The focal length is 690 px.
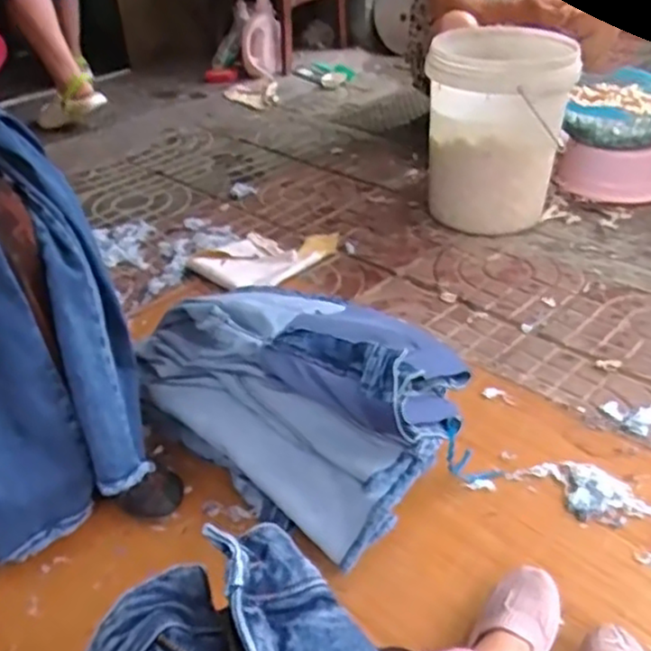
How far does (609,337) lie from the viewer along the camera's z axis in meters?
1.24

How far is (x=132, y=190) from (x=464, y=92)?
3.858 ft

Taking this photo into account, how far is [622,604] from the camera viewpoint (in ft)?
2.55

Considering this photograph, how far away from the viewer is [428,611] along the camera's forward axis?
793 mm

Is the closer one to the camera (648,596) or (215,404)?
(648,596)

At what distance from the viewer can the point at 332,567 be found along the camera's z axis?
2.784 feet

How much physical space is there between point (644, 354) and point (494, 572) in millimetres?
548

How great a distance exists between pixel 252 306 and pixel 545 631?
1.870 feet

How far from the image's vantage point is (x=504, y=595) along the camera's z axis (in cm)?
74.6

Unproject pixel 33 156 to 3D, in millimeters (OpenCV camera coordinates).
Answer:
(-363, -210, 863)

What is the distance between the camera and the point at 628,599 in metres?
0.78

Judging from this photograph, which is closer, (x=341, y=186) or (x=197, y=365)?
(x=197, y=365)

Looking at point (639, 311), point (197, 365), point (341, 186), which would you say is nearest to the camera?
point (197, 365)

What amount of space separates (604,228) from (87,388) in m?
1.28

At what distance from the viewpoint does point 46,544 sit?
912 mm

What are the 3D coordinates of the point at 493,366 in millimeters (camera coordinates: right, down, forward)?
(288, 70, 1186)

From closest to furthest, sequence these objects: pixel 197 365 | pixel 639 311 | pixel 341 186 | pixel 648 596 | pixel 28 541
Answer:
pixel 648 596
pixel 28 541
pixel 197 365
pixel 639 311
pixel 341 186

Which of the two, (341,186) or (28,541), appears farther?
(341,186)

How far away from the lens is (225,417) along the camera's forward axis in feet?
3.16

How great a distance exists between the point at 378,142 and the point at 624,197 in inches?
32.80

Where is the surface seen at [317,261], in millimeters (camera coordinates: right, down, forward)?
(-17, -147, 1580)

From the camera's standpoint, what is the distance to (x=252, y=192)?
6.600 feet

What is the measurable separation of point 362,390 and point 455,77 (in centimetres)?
102.0
